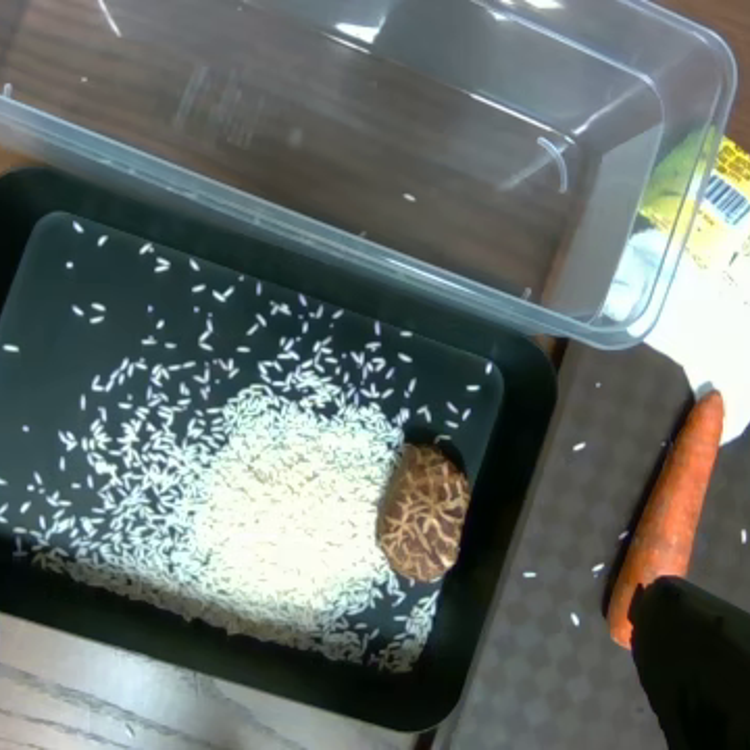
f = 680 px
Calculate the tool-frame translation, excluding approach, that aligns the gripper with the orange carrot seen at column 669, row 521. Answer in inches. Right 6.9 inches, then down 5.5 inches
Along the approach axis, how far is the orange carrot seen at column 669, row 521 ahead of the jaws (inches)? Around 7.7 inches
